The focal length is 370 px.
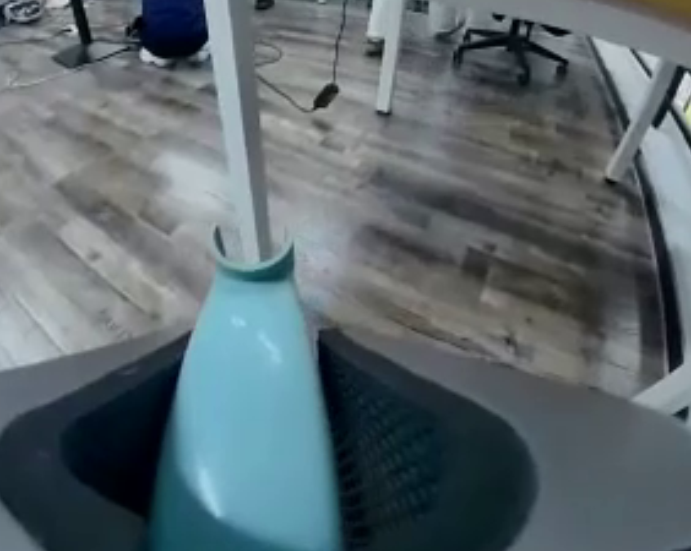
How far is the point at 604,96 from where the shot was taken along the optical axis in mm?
1731

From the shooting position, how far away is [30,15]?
6.594 feet

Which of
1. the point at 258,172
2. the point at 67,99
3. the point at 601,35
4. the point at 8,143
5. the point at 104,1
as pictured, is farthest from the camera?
the point at 104,1

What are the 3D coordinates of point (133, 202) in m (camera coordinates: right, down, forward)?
(-0.649, -0.197, 1.010)

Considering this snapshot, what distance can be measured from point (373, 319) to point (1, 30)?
13.035 feet

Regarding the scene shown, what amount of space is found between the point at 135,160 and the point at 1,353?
0.766 metres

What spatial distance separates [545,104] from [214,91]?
1601mm

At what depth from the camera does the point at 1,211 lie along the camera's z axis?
90.1 cm

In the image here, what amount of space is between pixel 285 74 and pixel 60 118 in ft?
3.643

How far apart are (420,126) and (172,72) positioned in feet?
4.203

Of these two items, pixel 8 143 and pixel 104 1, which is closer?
pixel 8 143

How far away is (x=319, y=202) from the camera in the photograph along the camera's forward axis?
3.587ft

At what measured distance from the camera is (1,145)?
3.552ft

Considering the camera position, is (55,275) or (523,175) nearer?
(55,275)

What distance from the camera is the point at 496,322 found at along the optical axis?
0.916 meters

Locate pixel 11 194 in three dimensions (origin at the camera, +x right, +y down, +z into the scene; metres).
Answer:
(-1.140, -0.197, 0.947)

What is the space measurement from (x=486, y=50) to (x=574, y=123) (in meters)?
0.865

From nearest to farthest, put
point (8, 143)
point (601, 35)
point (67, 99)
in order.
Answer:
point (601, 35)
point (8, 143)
point (67, 99)

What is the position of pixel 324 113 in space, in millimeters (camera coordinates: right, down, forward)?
(-70, -643, 1396)

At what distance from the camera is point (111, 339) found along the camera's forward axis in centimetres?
76.7

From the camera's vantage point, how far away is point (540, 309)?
94.1 cm

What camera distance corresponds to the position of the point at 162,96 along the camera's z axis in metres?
1.398

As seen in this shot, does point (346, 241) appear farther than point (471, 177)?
No
